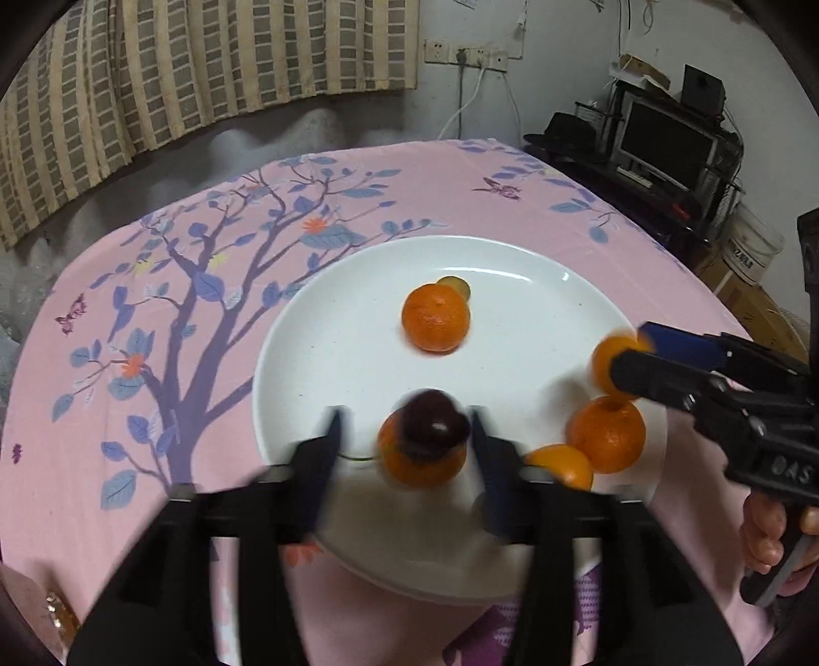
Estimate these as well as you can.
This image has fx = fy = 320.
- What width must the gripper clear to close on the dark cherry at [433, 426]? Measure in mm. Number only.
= 26
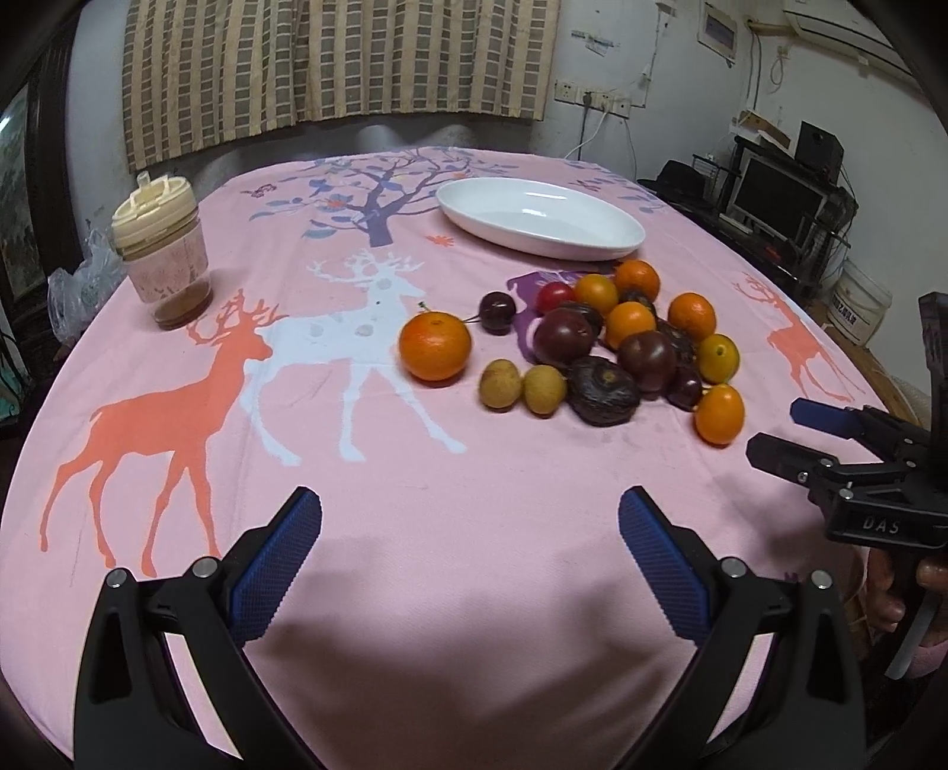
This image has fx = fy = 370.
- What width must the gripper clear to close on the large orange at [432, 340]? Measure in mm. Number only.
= 42
